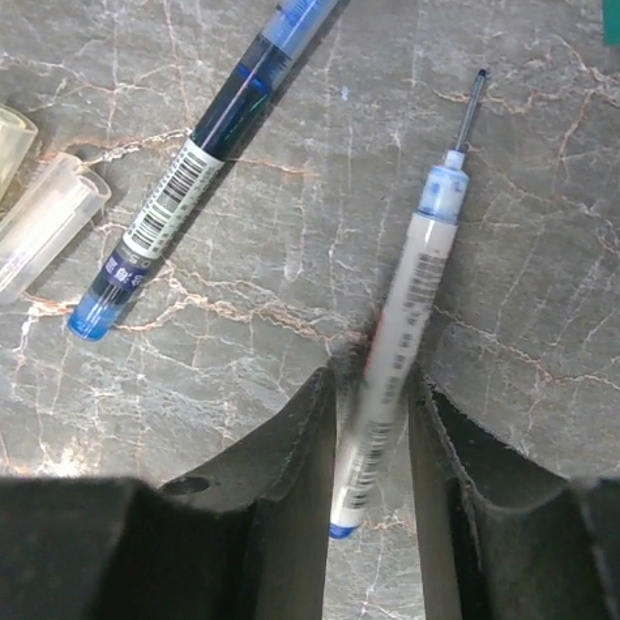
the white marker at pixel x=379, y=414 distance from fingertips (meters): 0.01
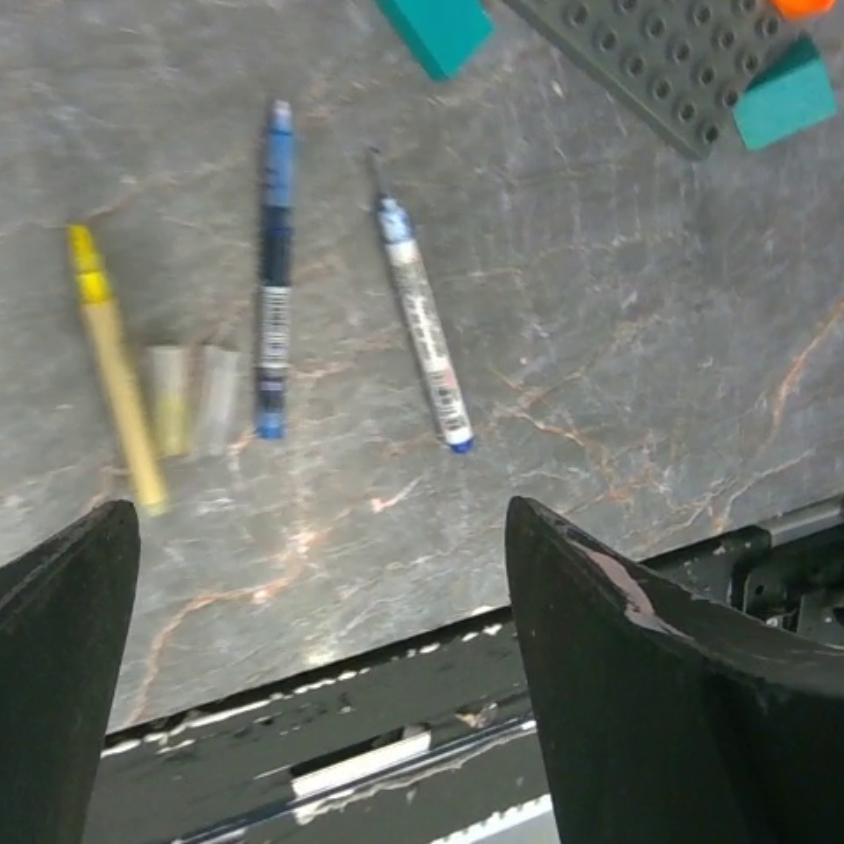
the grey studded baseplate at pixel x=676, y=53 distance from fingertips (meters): 0.26
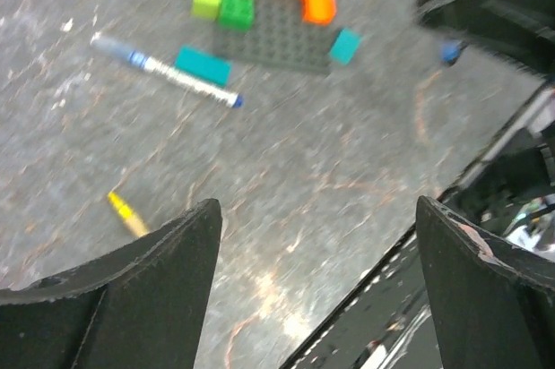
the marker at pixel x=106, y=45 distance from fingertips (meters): 0.30
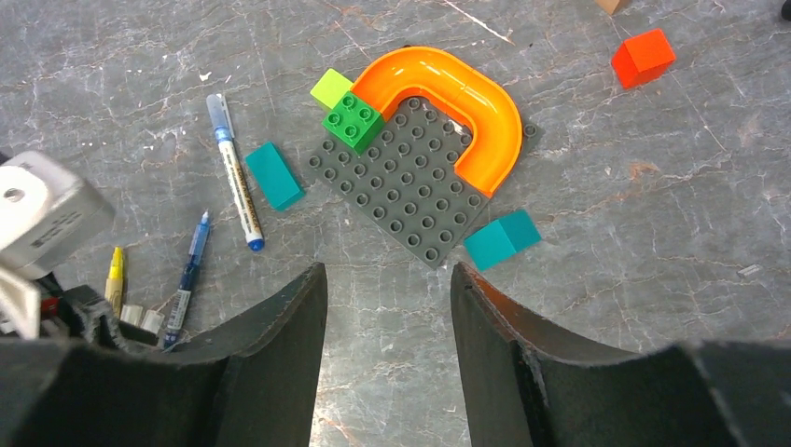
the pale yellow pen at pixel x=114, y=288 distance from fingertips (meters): 0.27
